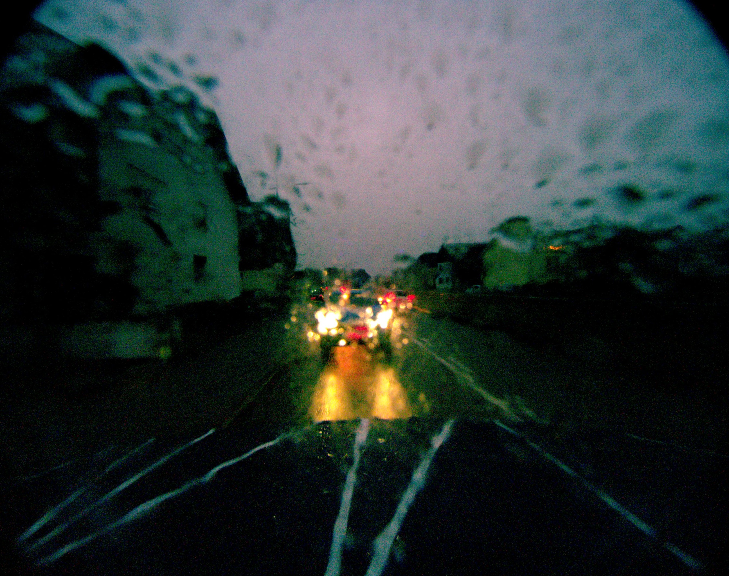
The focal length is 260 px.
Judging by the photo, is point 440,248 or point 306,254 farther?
point 440,248

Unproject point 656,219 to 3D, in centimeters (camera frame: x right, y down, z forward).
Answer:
(2643, -653, 2334)

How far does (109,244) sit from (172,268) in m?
4.72

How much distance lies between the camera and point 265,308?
43.8 ft

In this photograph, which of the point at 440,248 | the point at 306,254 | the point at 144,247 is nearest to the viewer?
the point at 144,247

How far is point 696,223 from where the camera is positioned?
1105 cm

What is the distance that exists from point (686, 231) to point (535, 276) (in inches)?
847

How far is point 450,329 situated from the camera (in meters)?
10.1

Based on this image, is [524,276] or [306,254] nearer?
[524,276]

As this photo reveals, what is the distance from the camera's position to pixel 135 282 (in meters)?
7.57

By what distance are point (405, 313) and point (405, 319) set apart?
86.8 inches

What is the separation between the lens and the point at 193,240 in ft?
41.2

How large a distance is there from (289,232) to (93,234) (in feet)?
97.8

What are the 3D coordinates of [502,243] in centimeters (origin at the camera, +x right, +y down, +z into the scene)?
(1987, -692, 3734)

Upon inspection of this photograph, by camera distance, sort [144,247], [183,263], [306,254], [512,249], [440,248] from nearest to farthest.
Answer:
1. [144,247]
2. [183,263]
3. [512,249]
4. [306,254]
5. [440,248]

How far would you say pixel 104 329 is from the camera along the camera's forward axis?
4.59 meters

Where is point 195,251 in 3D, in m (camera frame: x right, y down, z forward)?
(-8.47, -1.94, 12.75)

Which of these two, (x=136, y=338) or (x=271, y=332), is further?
(x=271, y=332)

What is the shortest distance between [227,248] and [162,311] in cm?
812

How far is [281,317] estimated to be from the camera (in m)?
14.6

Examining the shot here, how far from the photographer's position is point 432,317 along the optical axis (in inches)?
569

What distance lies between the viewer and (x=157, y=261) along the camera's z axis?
845 centimetres

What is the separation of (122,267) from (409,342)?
8.50 meters
